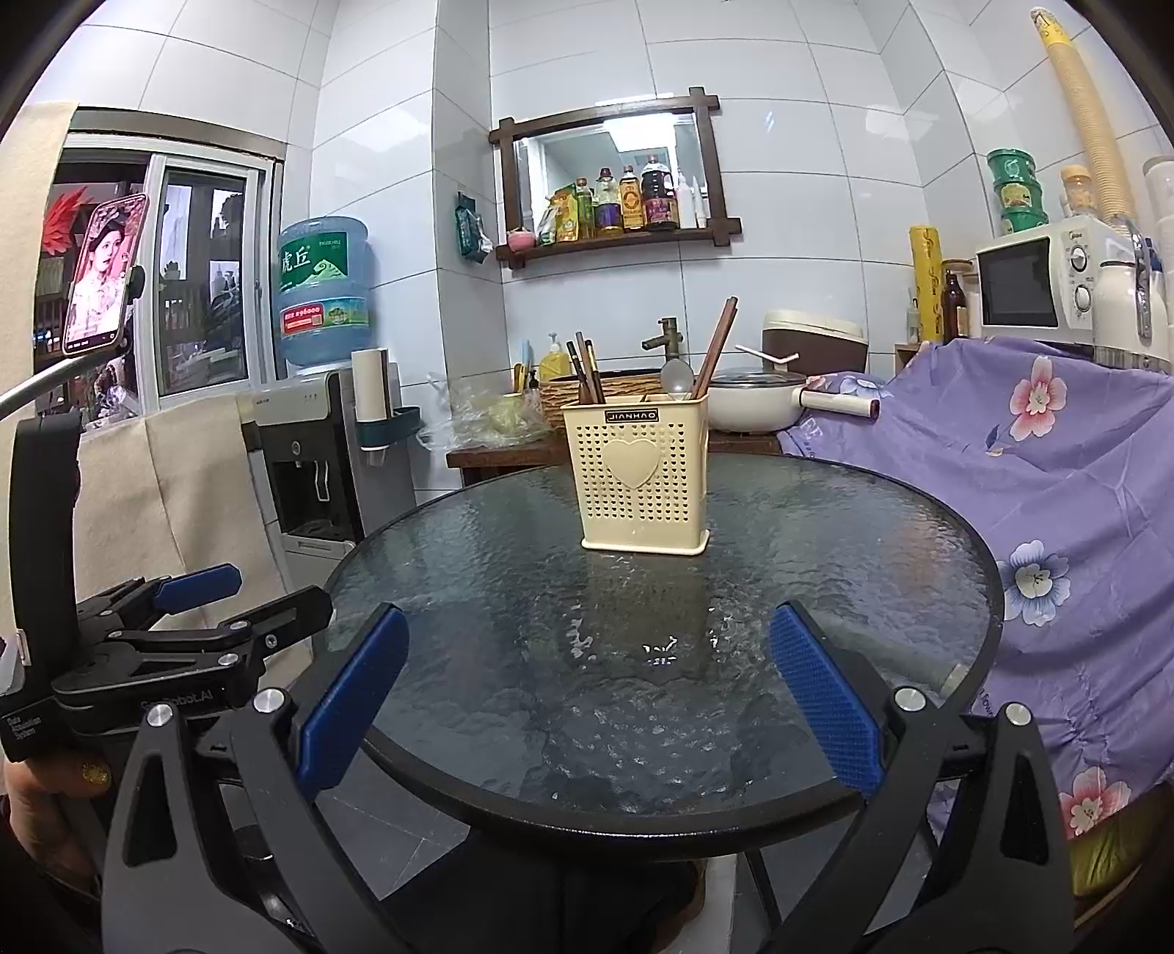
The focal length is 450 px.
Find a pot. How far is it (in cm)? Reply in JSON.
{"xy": [748, 402], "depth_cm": 91.4}
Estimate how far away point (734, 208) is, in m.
1.177
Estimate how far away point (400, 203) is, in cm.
101.1
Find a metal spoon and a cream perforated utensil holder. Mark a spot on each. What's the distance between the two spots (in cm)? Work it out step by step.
Metal spoon: at (674, 376), depth ≈ 46.3 cm
Cream perforated utensil holder: at (637, 452), depth ≈ 43.4 cm
Offset across the image ≈ 9.3 cm
Depth offset = 46.3 − 43.4 = 2.9 cm
Distance = √(offset across the image² + depth offset²) = √(9.3² + 2.9²) = 9.7 cm
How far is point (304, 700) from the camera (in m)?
0.067
